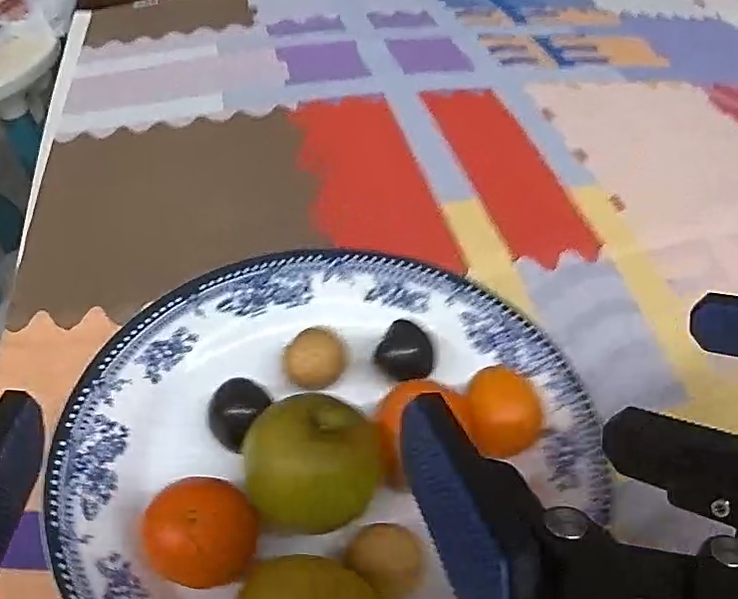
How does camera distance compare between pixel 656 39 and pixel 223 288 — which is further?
pixel 656 39

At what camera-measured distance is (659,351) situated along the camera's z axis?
0.288 m

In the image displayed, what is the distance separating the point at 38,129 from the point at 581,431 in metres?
1.140

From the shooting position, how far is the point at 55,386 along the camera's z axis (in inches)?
9.73

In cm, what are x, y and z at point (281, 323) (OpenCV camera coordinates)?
(-3.9, 1.1, 27.7)

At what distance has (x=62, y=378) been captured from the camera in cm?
25.0

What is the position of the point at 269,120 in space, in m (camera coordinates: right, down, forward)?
(-0.065, -0.122, 0.401)

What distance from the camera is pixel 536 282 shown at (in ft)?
1.030

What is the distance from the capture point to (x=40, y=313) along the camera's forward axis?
272 millimetres

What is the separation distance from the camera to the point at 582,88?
457 millimetres

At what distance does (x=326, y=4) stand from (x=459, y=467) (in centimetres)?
54.1

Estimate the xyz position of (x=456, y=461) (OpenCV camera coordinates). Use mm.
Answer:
(16, 27, 101)

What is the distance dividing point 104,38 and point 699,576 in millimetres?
576

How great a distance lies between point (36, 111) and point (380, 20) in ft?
2.705

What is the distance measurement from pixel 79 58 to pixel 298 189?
0.277 metres

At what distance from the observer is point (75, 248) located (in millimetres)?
308

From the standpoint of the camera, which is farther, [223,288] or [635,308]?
[635,308]

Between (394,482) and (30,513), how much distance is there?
0.143 m

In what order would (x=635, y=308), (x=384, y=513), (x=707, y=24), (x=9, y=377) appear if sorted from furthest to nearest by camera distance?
(x=707, y=24)
(x=635, y=308)
(x=9, y=377)
(x=384, y=513)

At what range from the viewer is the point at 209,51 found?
1.541ft

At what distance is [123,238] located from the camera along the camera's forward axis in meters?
0.315

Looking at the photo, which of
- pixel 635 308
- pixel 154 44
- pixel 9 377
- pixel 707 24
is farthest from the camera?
pixel 707 24

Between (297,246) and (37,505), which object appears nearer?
(37,505)
